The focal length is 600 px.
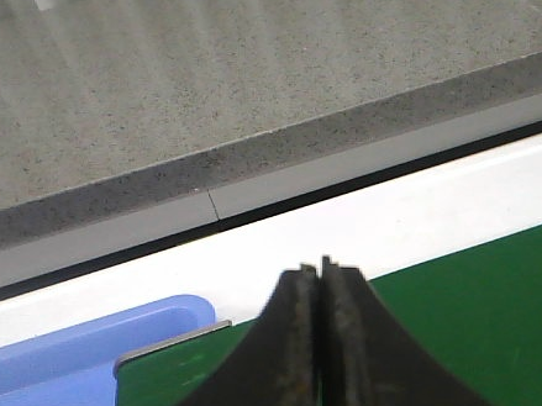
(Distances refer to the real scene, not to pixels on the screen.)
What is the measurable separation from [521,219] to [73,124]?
18.02 inches

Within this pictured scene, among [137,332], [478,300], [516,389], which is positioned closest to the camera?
[516,389]

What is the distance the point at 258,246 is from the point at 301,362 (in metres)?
0.489

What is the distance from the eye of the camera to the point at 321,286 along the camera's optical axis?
0.373 ft

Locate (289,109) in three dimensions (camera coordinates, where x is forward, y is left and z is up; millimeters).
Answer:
(565, -17, 88)

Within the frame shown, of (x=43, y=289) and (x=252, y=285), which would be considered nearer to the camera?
(x=252, y=285)

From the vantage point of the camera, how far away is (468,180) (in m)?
0.556

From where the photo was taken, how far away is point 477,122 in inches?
22.63

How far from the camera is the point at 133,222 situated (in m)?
0.589

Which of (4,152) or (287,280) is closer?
(287,280)

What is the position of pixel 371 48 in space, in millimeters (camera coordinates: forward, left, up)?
(625, -105, 163)

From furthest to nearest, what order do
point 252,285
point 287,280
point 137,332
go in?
point 252,285, point 137,332, point 287,280

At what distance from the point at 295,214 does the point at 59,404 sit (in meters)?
0.254

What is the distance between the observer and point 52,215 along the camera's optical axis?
562 mm

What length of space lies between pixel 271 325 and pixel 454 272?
1.055ft

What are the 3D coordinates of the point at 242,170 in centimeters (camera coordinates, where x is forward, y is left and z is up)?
(56.4, 2.6, 3.0)

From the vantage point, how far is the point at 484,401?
0.068 m

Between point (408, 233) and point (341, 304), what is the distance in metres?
0.442

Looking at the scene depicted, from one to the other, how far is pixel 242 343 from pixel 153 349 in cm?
33.5

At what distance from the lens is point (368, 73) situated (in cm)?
58.4

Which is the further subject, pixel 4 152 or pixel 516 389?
pixel 4 152

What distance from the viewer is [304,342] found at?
87mm

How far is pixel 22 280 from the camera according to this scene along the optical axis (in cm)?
61.1
